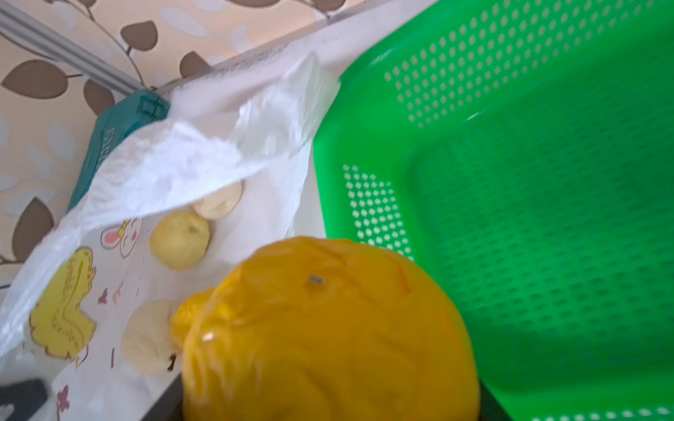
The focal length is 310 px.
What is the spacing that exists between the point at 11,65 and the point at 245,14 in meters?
0.48

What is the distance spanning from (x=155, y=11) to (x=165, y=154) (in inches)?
14.68

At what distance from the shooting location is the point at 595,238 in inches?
8.54

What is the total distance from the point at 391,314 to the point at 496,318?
0.654 feet

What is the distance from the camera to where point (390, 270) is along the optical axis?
0.08 m

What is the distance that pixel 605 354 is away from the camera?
0.20 meters

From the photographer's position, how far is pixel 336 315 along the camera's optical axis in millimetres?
67

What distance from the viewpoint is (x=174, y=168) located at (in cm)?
19.6

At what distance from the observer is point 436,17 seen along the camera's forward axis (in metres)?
0.22

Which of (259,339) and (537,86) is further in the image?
(537,86)

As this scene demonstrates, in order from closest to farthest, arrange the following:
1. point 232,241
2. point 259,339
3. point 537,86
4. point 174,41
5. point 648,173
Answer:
1. point 259,339
2. point 648,173
3. point 537,86
4. point 232,241
5. point 174,41

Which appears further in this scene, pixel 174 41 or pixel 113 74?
pixel 113 74

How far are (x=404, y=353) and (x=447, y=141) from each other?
0.25 meters

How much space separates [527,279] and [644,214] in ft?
0.26

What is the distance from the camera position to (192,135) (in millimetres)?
186

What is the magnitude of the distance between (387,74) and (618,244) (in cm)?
18.7

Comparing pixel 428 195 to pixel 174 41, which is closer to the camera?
pixel 428 195

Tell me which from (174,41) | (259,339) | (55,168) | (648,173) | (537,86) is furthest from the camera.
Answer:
(55,168)

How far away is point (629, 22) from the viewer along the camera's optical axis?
226 mm

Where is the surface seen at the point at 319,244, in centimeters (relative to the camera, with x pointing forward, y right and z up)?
(8.1, -0.5, -0.8)

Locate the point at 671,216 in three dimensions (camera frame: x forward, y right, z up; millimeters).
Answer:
(201, 203, -3)

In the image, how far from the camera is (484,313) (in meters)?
0.24

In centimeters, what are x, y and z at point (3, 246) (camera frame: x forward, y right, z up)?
(51.8, -59.0, -5.8)
